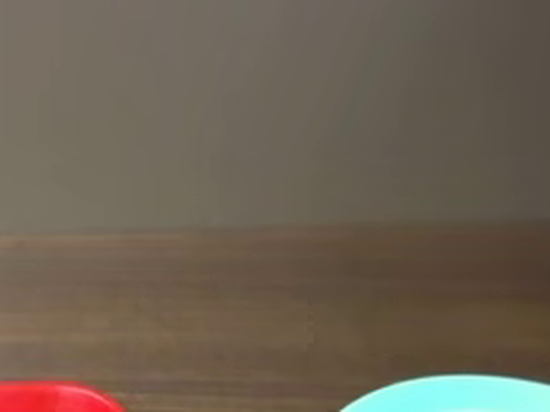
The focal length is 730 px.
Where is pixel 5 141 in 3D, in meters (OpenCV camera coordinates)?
(-0.223, -0.056, 0.577)

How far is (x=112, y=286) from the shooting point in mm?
527

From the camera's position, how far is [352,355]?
459mm

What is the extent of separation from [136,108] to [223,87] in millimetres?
71

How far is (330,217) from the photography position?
0.638 m

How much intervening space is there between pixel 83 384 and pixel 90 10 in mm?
292

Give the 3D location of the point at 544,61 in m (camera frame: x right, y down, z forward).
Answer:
(0.195, -0.107, 0.611)

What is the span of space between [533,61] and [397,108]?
0.333ft

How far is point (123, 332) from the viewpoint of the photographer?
469 mm

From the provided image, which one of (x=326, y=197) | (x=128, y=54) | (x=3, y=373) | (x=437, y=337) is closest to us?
(x=3, y=373)

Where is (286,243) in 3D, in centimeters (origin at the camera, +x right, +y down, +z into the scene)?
(0.6, 3.1, 60.3)

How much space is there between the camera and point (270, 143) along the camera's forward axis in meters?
0.608

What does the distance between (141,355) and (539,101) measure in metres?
0.374

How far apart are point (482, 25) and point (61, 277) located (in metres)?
0.367

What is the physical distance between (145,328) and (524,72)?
351 mm

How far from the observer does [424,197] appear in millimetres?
642

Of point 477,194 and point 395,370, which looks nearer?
point 395,370

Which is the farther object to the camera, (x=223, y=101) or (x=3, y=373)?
(x=223, y=101)

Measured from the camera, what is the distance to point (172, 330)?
47.5cm

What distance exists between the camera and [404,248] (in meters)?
0.601

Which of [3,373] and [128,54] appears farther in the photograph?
[128,54]

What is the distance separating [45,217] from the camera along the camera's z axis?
1.990ft

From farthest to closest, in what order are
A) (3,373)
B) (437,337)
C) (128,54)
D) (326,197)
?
(326,197)
(128,54)
(437,337)
(3,373)
